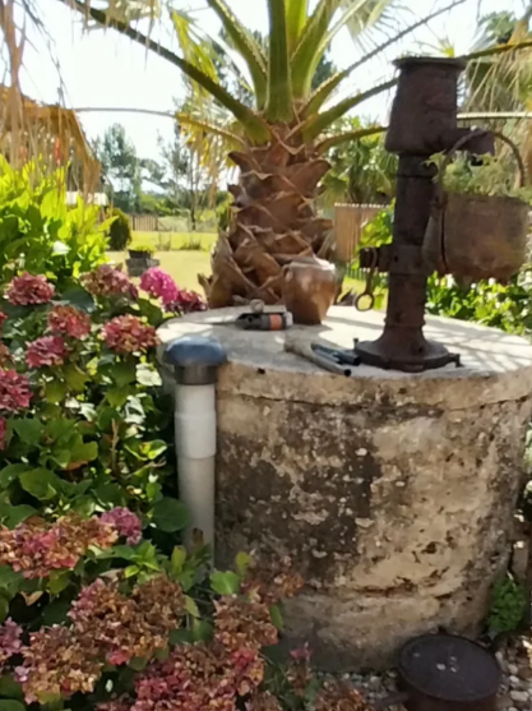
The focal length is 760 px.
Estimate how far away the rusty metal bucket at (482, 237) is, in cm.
211.7
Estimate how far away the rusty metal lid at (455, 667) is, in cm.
229.9
